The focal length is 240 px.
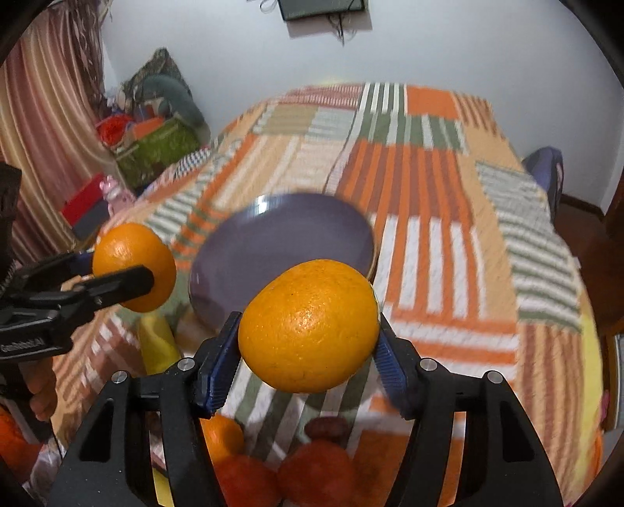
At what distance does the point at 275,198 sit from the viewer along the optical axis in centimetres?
29.7

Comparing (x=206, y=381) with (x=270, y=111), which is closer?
(x=206, y=381)

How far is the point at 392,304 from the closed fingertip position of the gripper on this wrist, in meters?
0.085

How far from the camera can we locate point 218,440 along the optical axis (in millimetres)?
110

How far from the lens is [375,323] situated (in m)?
0.090

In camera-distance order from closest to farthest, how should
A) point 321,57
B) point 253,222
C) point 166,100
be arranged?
point 253,222
point 321,57
point 166,100

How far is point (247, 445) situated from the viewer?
126 mm

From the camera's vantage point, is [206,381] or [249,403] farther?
[249,403]

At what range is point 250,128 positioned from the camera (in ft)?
1.437

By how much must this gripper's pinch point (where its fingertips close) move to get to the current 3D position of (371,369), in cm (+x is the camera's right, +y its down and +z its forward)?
(4.5, 4.1, 2.2)

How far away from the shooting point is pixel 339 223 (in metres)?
0.247

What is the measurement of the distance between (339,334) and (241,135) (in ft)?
1.554

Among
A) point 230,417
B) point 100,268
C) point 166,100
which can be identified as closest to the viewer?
point 100,268

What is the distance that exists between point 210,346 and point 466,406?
96 millimetres

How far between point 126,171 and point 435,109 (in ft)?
5.707

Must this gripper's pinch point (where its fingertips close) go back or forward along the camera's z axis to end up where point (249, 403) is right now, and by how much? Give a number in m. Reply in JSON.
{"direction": "forward", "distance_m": 0.021}

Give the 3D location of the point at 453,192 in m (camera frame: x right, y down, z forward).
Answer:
(0.189, -0.085, 0.258)

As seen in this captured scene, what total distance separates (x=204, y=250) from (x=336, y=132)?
31.1 centimetres

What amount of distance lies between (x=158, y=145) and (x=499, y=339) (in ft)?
5.404

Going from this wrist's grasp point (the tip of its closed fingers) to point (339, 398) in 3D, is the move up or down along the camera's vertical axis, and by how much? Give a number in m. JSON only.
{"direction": "down", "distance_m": 0.057}

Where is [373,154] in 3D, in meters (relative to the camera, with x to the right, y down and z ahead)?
(0.105, -0.161, 0.337)

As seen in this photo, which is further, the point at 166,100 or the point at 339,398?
the point at 166,100

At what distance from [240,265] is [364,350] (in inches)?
7.60

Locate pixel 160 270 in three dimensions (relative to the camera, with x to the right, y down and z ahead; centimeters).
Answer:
(-9.6, 0.8, 14.0)

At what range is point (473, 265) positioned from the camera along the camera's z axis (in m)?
0.183

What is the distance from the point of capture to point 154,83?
0.987 meters

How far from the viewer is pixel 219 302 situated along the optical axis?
21.9 cm
